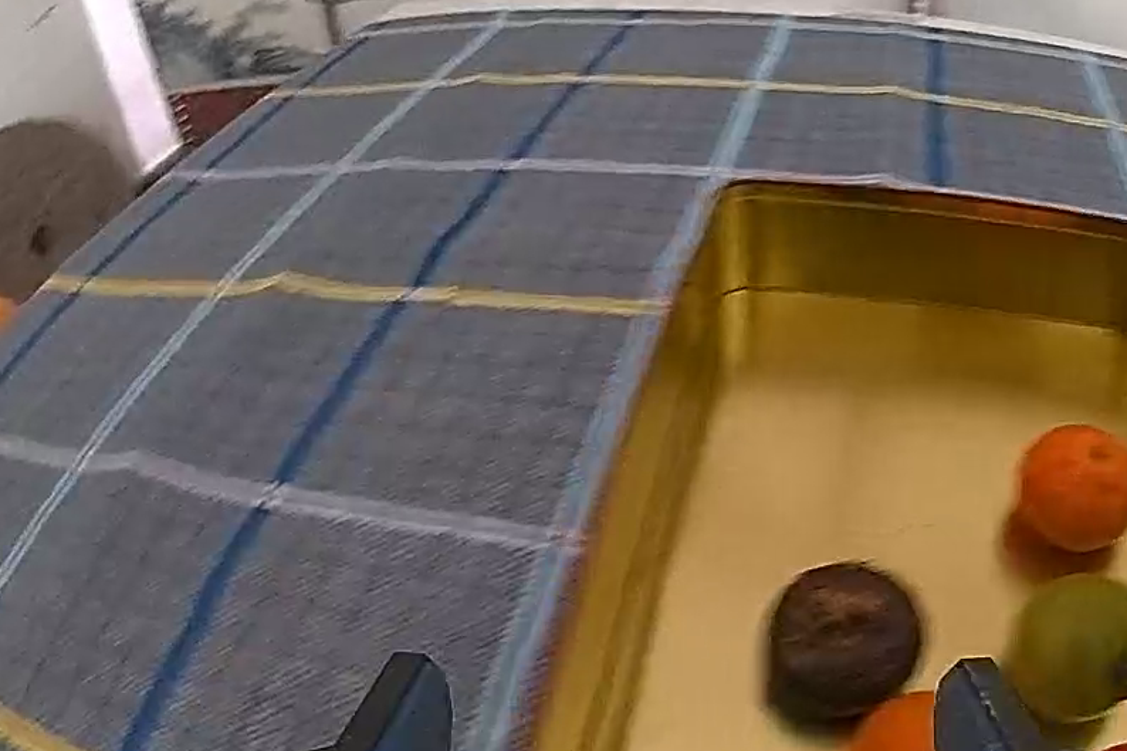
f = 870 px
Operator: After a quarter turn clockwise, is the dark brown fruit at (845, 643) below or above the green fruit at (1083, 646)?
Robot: above
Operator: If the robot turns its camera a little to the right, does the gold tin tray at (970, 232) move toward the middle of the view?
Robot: yes
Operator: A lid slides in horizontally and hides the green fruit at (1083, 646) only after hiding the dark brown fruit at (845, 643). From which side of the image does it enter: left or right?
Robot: left
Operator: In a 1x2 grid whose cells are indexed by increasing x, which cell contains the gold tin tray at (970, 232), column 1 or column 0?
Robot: column 1
